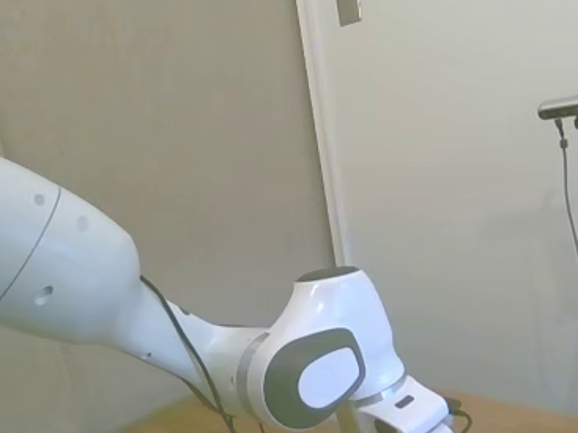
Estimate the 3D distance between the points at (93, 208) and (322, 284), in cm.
22.0
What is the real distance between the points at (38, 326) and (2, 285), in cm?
3.8
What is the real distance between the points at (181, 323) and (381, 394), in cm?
21.0
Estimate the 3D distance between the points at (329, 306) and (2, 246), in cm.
28.1
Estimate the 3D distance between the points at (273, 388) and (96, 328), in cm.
15.7
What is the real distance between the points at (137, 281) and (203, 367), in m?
0.163
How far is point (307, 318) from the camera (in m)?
0.583
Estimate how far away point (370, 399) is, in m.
0.627
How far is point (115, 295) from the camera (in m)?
0.450
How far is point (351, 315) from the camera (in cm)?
60.4
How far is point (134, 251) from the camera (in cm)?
47.3
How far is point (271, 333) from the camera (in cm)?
58.4
